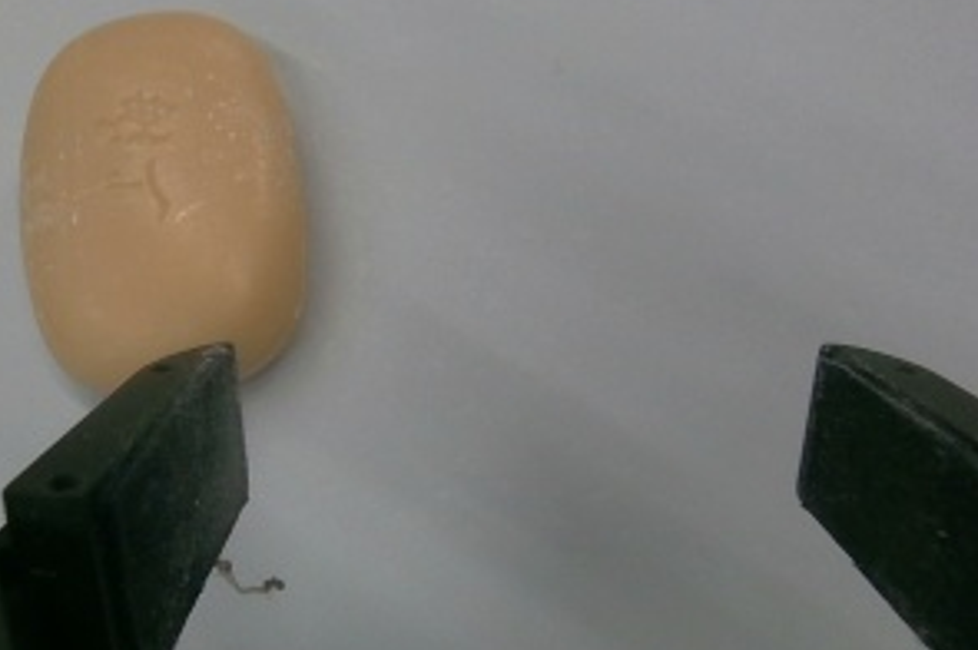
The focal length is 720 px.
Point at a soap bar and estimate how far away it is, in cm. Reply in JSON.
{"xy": [160, 217], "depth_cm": 13.7}
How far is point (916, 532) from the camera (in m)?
0.07
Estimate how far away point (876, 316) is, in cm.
15.5
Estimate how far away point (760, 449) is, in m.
0.15
